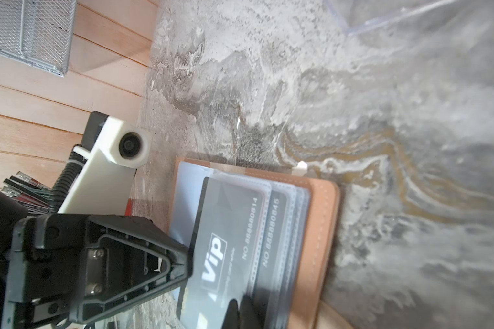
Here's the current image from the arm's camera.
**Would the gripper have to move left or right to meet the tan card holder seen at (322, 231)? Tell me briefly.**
My answer: right.

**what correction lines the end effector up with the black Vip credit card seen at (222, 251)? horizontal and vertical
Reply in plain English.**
0.3 inches left and 0.3 inches up to line up with the black Vip credit card seen at (222, 251).

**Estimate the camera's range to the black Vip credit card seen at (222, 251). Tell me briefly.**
Maybe 4.5 inches.

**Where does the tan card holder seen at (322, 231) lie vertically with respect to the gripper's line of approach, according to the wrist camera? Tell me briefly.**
You need 1.5 inches up.

